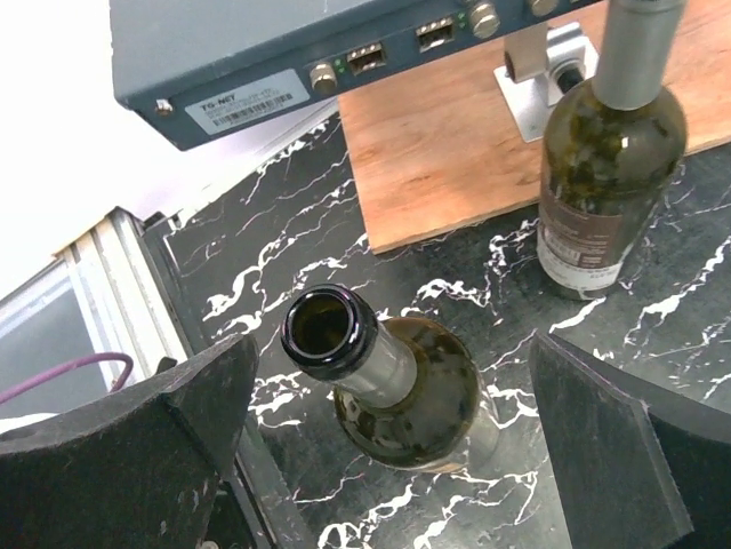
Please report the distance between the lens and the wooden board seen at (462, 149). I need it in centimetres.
48.7 centimetres

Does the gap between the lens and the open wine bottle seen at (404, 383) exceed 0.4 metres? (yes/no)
no

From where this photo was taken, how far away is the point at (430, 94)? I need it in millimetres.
526 millimetres

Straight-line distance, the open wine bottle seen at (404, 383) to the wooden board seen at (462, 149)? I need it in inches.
13.8 inches

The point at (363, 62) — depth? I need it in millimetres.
204 millimetres

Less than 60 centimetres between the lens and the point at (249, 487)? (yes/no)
yes

